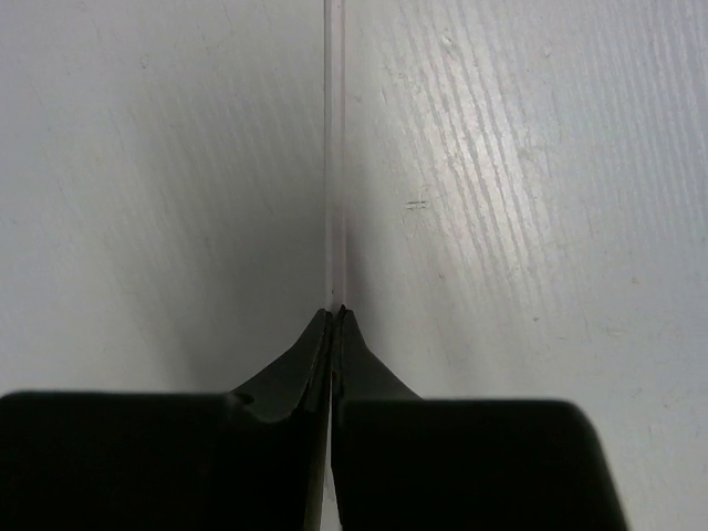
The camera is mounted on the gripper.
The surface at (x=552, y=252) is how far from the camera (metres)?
about 0.144m
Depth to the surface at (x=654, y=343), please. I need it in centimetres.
about 15.0cm
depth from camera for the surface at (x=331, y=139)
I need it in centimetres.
about 14.0cm
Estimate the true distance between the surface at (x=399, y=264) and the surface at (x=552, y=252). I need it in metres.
about 0.051m
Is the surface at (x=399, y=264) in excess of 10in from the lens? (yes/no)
no
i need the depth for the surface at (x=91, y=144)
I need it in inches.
about 5.7in
